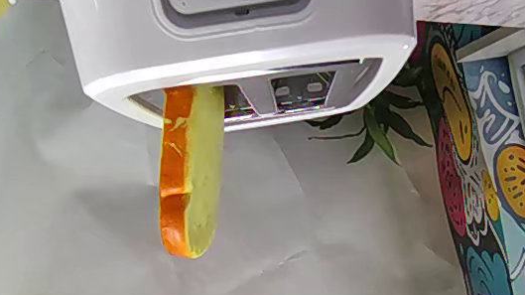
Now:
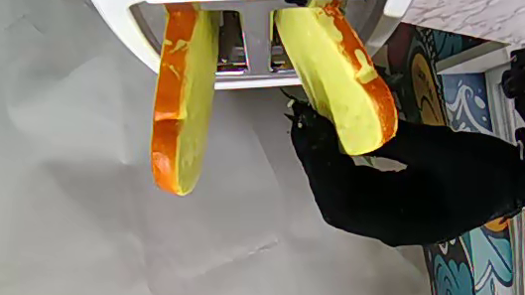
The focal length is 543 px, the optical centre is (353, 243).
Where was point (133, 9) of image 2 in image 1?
[130, 97]
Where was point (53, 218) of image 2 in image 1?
[87, 245]
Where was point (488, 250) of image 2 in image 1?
[522, 238]
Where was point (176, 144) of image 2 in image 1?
[184, 216]
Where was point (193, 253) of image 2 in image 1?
[224, 268]
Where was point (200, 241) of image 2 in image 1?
[231, 256]
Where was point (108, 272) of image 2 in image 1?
[144, 294]
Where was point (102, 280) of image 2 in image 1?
out of view
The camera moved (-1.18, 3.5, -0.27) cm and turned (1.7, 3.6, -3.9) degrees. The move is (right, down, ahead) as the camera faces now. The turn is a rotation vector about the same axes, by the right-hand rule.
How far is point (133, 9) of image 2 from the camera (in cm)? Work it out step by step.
Same point in image 1: (130, 97)
Lens distortion: small
Without the rotation = (130, 97) rotated by (-1.7, -3.6, 3.9) degrees = (101, 94)
Shift in y = 94 - 9 = 85 px
Pixels from centre = 94 - 243 = -149 px
Depth = (focal length * move down - pixels from centre * move ahead) / shift = (543 * 3.5 - (-149) * (-0.27)) / 85 = (1900.5 - 40.23) / 85 = 1860.27 / 85 = 21.9 cm
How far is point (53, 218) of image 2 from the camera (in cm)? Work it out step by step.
Same point in image 1: (87, 245)
Lens distortion: small
Without the rotation = (87, 245) rotated by (-1.7, -3.6, 3.9) degrees = (43, 242)
Shift in y = 242 - 218 = 24 px
Pixels from centre = 242 - 243 = -1 px
Depth = (focal length * move down - pixels from centre * move ahead) / shift = (543 * 3.5 - (-1) * (-0.27)) / 24 = (1900.5 - 0.27) / 24 = 1900.23 / 24 = 79.2 cm
